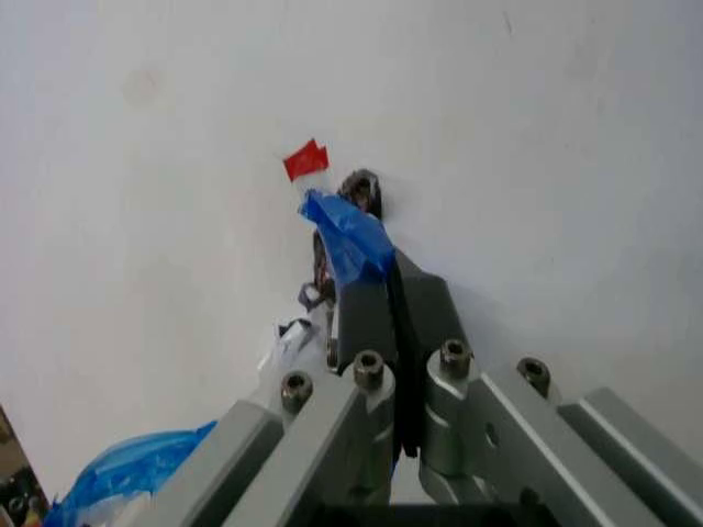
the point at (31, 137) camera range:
57.9 cm
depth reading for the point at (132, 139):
52.7 cm
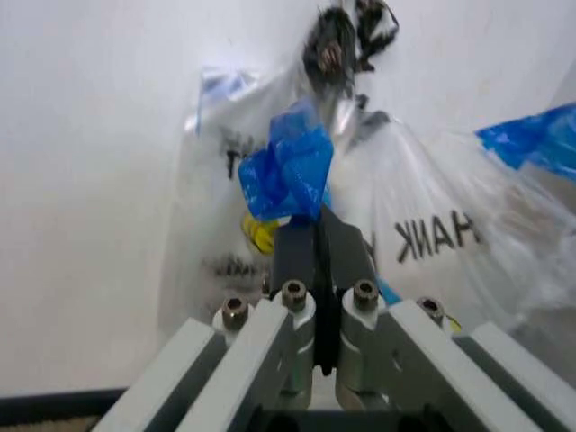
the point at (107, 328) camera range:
47.1 cm
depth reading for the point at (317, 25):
37.4 cm
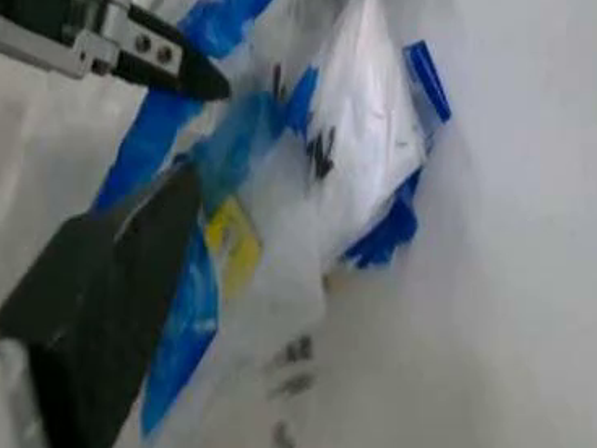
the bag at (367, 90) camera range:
37.9 cm
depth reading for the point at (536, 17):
38.6 cm
